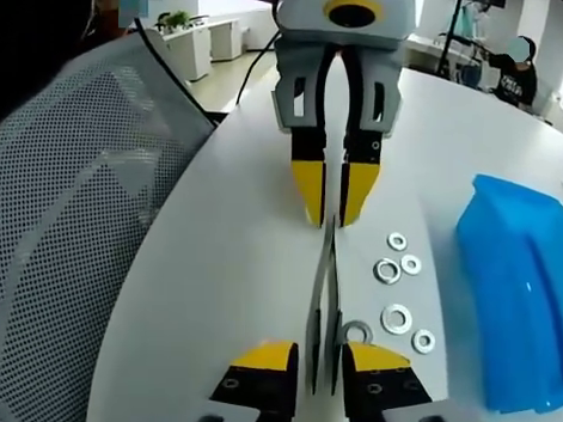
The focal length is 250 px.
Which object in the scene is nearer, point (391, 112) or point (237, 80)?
point (391, 112)

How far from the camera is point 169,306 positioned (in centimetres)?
14.2

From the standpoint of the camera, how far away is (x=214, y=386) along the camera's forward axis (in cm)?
10.8

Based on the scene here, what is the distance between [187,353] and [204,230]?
9.0cm

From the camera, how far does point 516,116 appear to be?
42.7 cm

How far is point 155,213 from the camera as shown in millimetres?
227

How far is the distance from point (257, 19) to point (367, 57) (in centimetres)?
437.3

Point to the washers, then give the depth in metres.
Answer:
(396, 318), 0.130 metres

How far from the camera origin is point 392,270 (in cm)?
15.3

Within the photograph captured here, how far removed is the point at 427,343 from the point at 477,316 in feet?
0.150

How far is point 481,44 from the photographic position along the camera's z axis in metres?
1.059

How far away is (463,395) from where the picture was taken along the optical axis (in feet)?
0.288

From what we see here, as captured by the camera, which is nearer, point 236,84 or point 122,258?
point 122,258

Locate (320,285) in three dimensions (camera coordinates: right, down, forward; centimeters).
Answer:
(2.4, 4.6, 15.0)

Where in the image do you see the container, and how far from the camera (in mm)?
[537,285], 124 mm

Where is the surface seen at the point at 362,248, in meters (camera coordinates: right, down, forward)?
(0.056, 0.026, 0.168)

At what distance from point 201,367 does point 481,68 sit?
2.522m

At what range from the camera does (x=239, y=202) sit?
7.98 inches

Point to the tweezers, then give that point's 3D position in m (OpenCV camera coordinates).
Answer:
(335, 288), at (0.032, 0.048, 0.148)

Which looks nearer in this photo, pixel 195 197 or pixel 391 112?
pixel 391 112
